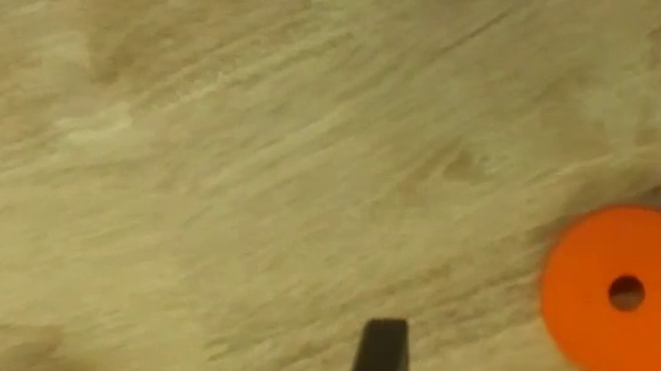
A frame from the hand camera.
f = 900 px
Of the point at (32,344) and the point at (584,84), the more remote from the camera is the point at (32,344).
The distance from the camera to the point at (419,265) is 19.9 centimetres.
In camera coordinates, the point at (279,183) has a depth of 20.9 centimetres.
